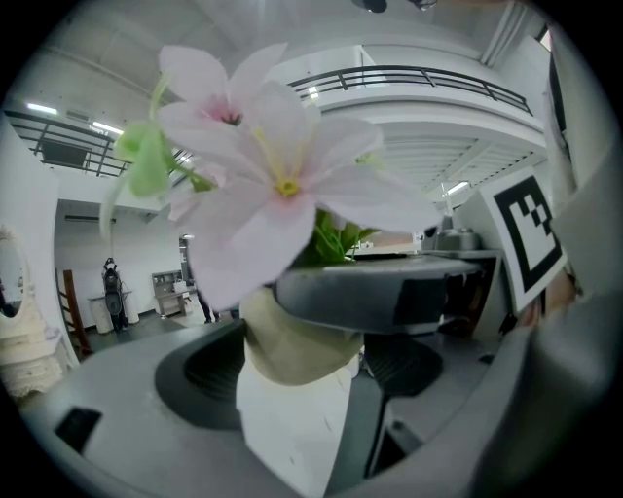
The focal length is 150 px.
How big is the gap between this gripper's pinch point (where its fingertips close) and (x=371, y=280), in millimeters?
77

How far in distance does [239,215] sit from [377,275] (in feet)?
0.170

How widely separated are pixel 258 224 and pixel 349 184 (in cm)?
3.7

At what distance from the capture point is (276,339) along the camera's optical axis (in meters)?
0.071

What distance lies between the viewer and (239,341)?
71 mm

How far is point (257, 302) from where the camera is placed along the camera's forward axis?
7.4 cm

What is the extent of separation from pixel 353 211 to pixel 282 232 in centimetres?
2.6

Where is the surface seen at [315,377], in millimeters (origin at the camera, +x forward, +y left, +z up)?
(70, -3, -78)

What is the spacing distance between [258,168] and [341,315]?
65 mm

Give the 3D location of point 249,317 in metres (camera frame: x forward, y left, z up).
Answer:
(0.076, 0.036, -0.041)

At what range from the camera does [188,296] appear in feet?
10.496

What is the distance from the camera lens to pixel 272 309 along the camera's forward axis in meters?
0.071

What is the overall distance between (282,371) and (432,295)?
0.290 feet

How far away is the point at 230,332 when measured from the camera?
0.062 m

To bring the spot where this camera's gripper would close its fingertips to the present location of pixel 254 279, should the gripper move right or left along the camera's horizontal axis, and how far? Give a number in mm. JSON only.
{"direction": "left", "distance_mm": 26}

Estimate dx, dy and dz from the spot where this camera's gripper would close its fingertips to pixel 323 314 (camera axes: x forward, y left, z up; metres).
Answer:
(-0.057, 0.003, 0.028)

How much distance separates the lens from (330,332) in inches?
2.80

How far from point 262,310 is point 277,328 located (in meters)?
0.012

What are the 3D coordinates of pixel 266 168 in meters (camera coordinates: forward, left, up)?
(0.053, 0.018, 0.031)

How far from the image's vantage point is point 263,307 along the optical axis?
0.237 ft

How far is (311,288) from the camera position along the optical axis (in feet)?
0.175
